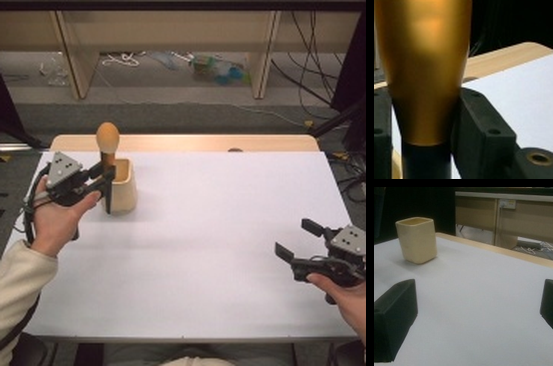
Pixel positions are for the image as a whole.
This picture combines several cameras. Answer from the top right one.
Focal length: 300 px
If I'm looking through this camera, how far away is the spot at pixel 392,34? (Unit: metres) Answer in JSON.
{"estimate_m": 0.076}
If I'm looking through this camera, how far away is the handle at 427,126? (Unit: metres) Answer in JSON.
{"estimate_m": 0.085}
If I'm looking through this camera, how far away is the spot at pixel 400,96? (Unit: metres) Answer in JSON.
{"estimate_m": 0.081}
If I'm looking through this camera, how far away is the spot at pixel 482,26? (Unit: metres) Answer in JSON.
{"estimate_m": 1.525}
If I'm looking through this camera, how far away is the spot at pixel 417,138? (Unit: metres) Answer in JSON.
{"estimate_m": 0.086}
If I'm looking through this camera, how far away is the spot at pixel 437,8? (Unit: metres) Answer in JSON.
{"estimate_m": 0.074}
